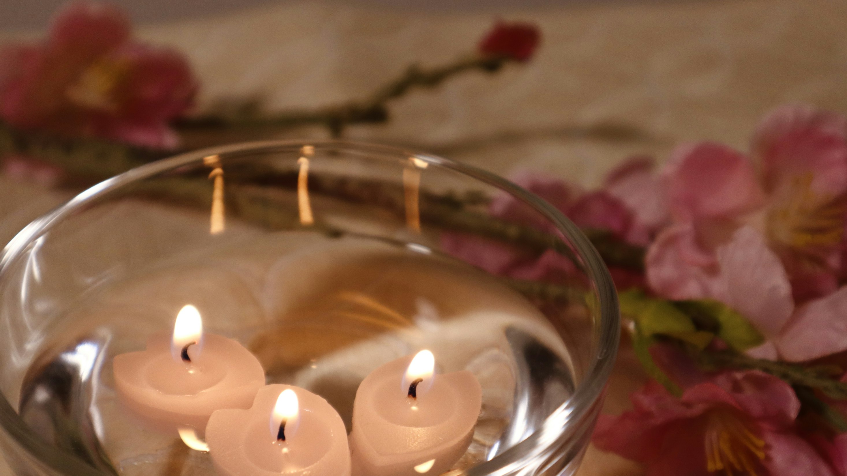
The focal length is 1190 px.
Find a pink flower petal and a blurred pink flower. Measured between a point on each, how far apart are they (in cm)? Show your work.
Pink flower petal: at (755, 282), depth ≈ 32.4 cm
Blurred pink flower: at (781, 205), depth ≈ 36.1 cm
Gap in the image plane ≈ 3.0 cm
Depth gap = 36.1 − 32.4 = 3.7 cm
Total distance = √(gap in the image plane² + depth gap²) = √(3.0² + 3.7²) = 4.8 cm
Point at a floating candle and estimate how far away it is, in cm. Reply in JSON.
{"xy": [185, 377], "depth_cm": 32.7}
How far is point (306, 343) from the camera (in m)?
0.369
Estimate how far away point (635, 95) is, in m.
0.541
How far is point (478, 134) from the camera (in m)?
0.511
